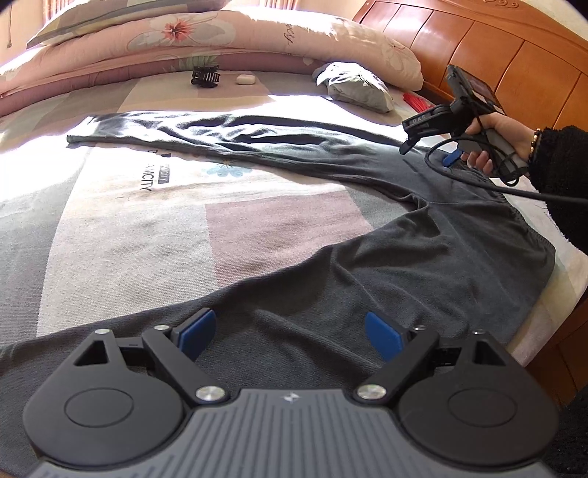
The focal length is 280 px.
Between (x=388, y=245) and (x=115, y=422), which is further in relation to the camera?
(x=388, y=245)

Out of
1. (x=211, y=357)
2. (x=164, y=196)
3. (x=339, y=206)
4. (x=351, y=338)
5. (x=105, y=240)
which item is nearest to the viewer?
(x=211, y=357)

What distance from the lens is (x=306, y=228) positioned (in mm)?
281

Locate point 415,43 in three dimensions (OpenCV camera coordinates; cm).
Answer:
(58.6, -95.6, 91.6)

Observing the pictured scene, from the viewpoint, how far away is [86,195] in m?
0.257

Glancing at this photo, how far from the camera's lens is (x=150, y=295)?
7.77 inches

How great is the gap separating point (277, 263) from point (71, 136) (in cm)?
42.7

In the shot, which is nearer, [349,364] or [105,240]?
[349,364]

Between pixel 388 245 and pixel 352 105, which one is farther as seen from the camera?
pixel 352 105

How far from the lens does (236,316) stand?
0.195 m

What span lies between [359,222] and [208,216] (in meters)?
0.163

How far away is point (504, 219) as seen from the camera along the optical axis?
0.362 metres

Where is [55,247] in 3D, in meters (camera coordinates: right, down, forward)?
(-0.239, 0.000, 0.201)

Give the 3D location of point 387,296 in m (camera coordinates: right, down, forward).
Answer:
(0.085, 0.043, 0.228)

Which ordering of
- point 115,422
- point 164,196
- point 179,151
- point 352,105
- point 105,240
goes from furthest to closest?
1. point 352,105
2. point 179,151
3. point 164,196
4. point 105,240
5. point 115,422

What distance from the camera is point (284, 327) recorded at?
189mm

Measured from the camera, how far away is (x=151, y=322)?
0.174 metres

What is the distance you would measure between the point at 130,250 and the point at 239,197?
0.433 feet

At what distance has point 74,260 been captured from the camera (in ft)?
0.651

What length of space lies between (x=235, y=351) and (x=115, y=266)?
0.435 ft

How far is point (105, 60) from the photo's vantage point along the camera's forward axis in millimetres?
513

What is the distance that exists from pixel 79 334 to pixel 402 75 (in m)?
1.117

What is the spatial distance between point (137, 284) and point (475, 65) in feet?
3.954
